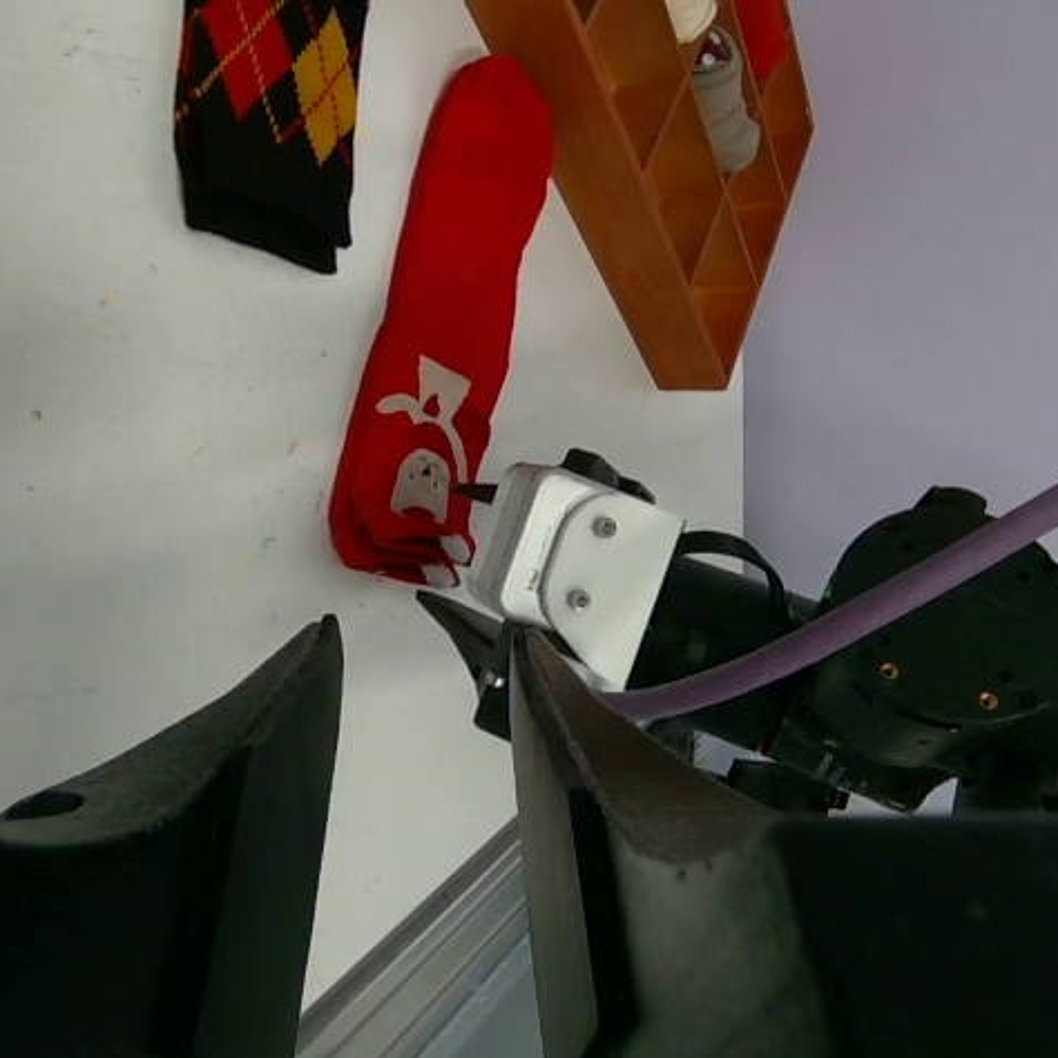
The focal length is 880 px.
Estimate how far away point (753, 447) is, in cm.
78.6
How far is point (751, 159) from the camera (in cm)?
55.0
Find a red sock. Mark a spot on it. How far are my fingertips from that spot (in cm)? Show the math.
Where the fingertips would meet: pixel (423, 645), depth ≈ 14.9 cm
Red sock: pixel (420, 429), depth ≈ 39.2 cm
Forward = object depth − fingertip depth = 39.2 − 14.9 = 24.3 cm
Right of the fingertips ≈ -1.1 cm
Down from the fingertips ≈ -6.8 cm
Distance = √(forward² + right² + down²) = √(24.3² + (-1.1)² + (-6.8)²) = 25.3 cm
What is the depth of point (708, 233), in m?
0.53
